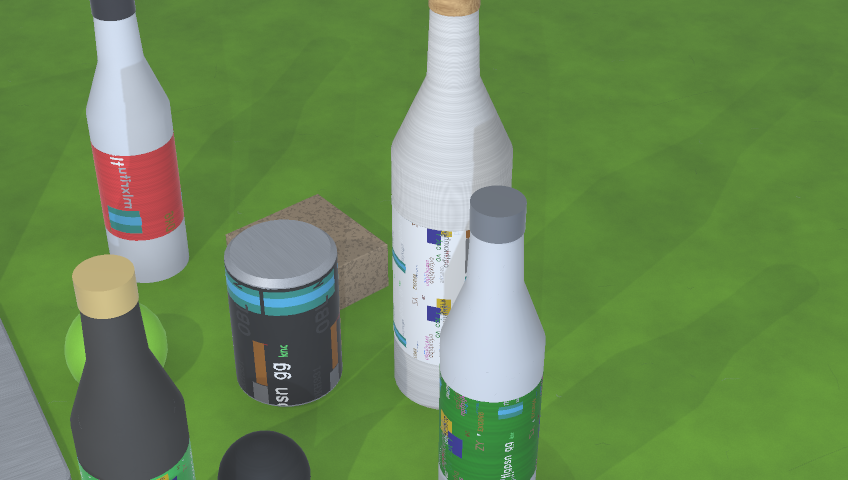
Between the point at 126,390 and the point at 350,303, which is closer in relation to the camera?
the point at 126,390

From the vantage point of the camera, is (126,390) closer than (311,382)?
Yes

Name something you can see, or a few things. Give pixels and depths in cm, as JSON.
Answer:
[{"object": "bottle", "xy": [134, 149], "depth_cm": 95.3}]

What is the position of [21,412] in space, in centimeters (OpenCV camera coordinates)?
(-26.8, 11.5, 88.9)

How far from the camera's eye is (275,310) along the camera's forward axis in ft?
2.811

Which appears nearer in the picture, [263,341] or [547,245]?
[263,341]

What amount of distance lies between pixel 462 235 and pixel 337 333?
132 millimetres

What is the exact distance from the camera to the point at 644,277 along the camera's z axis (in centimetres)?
103.0

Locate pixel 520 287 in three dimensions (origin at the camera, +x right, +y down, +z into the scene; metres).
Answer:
(0.053, 0.026, 0.727)

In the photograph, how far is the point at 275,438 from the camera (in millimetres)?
809

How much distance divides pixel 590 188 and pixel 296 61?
348mm

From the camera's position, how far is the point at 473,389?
74.5cm

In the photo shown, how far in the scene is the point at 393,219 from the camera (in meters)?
0.851

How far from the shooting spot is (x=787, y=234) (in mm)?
1076

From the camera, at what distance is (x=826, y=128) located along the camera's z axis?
1209 mm

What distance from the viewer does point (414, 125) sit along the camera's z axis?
31.67 inches

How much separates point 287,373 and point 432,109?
0.214 m

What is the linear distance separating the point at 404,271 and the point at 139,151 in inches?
9.08
